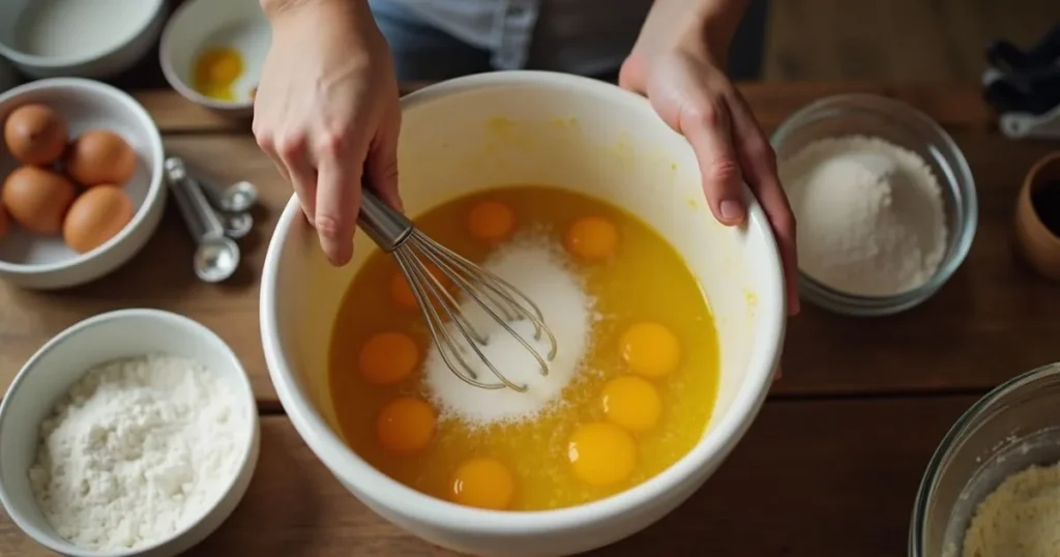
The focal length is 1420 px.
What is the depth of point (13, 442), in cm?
91.2
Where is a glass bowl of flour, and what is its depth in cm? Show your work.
Pixel: (874, 203)
Endpoints: (840, 96), (908, 306)
Apparent size = √((908 − 840)² + (306 − 96)²) = 221 px
Actual size ≈ 15.3 cm
Depth = focal length × actual size / apparent size = 1420 × 15.3 / 221 = 98.3 cm
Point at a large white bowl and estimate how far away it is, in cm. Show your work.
Pixel: (573, 160)
Endpoints: (290, 415), (747, 195)
Apparent size = √((747 − 290)² + (415 − 195)²) = 507 px
Actual size ≈ 32.9 cm
Depth = focal length × actual size / apparent size = 1420 × 32.9 / 507 = 92.1 cm
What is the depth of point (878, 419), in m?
0.94
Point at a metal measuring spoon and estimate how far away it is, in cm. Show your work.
Pixel: (202, 226)
Endpoints: (171, 157), (226, 277)
Apparent size = √((226 − 171)² + (277 − 157)²) = 132 px
Actual size ≈ 9.4 cm
Depth = focal length × actual size / apparent size = 1420 × 9.4 / 132 = 101.1 cm
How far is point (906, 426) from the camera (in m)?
0.94
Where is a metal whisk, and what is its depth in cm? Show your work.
Pixel: (444, 301)
Endpoints: (361, 194), (541, 374)
Apparent size = √((541 − 361)² + (374 − 194)²) = 255 px
Actual size ≈ 16.7 cm
Depth = focal length × actual size / apparent size = 1420 × 16.7 / 255 = 93.0 cm
